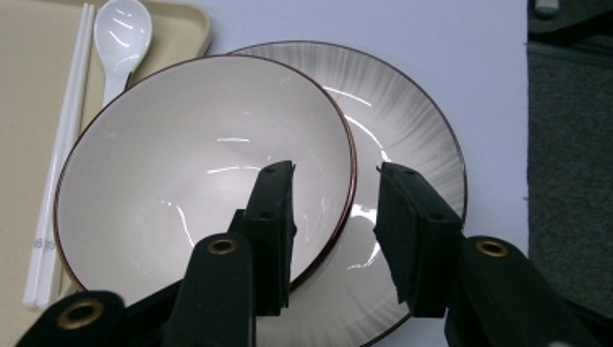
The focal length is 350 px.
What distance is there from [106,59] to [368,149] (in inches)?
9.27

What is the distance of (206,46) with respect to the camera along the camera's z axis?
0.312 meters

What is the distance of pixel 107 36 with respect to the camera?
30.5 centimetres

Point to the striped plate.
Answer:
[417,138]

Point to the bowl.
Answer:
(208,169)

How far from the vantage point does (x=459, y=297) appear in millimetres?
73

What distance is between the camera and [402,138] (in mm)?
262

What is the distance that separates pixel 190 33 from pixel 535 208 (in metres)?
1.012

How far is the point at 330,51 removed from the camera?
28.9cm

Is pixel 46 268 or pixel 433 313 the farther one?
pixel 46 268

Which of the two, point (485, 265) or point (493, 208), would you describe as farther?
point (493, 208)

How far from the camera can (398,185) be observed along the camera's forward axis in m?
0.094

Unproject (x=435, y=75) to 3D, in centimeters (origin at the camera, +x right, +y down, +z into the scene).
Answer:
(11.1, -8.4, 30.3)

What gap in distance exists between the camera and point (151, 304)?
2.52 inches

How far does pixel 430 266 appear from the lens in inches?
3.08

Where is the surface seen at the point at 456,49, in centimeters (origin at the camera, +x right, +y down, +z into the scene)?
(13.5, -11.1, 31.7)

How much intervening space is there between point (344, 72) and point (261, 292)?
237mm

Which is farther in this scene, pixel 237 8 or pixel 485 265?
pixel 237 8
